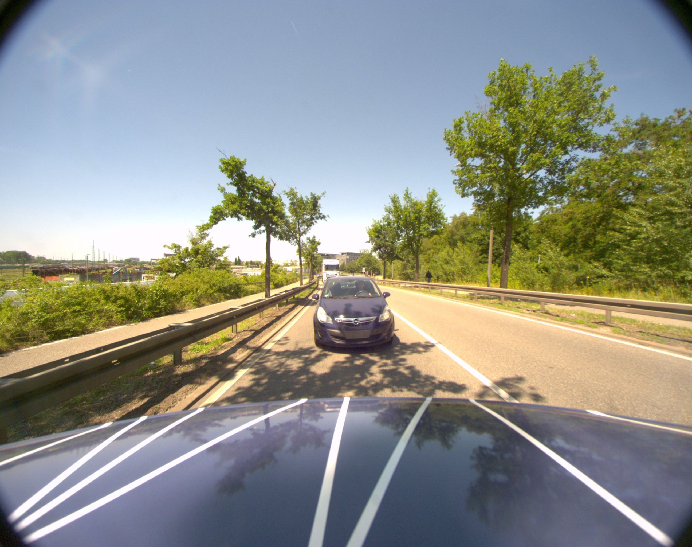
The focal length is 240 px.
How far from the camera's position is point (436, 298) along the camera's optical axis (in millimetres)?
14684

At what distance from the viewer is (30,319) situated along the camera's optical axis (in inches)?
197

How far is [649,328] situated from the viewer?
6.28 metres

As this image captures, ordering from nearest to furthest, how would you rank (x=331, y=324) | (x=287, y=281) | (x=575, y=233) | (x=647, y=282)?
(x=331, y=324), (x=647, y=282), (x=575, y=233), (x=287, y=281)

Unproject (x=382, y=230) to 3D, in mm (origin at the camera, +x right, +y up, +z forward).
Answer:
(5347, 6829, 36584)

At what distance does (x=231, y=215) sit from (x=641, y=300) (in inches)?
719

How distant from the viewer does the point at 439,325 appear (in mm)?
7409

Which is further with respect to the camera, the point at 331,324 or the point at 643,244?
the point at 643,244

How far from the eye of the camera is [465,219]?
36.4m

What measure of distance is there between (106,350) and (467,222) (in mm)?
40762

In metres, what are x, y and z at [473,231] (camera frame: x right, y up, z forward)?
(18.85, 6.73, 36.41)

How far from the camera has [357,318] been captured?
15.2ft

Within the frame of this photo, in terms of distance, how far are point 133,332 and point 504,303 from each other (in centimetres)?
1363

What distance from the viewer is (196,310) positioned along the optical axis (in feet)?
33.8

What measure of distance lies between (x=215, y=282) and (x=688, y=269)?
2190cm

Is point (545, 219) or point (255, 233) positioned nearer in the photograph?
point (255, 233)

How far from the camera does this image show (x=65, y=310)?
240 inches

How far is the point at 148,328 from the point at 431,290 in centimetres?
1872

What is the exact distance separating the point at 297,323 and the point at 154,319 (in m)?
4.66

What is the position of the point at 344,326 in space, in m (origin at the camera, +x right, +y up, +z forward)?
(-0.05, -0.95, 4.62)

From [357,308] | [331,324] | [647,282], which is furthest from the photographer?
[647,282]

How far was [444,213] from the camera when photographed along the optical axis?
20.6 m

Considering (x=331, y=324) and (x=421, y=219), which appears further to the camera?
(x=421, y=219)
